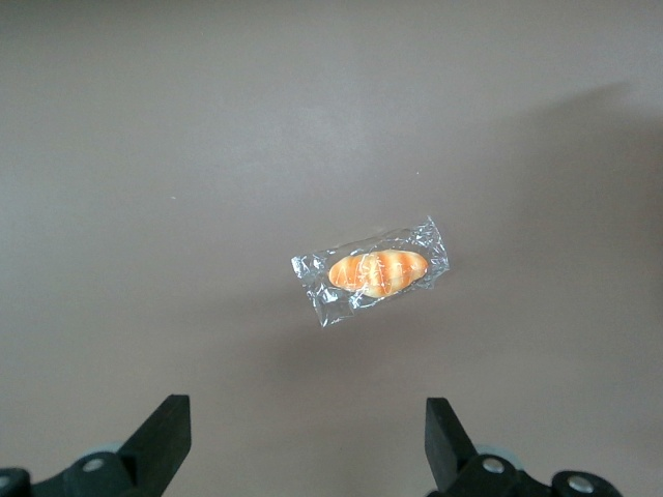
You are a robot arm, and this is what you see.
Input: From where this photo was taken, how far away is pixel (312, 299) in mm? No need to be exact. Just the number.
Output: 560
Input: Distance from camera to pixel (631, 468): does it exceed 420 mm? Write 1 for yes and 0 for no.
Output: 1
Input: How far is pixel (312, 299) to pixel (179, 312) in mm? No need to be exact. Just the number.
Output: 187
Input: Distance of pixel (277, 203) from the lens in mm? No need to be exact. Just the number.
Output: 546
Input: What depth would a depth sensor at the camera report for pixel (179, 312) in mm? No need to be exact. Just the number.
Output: 563
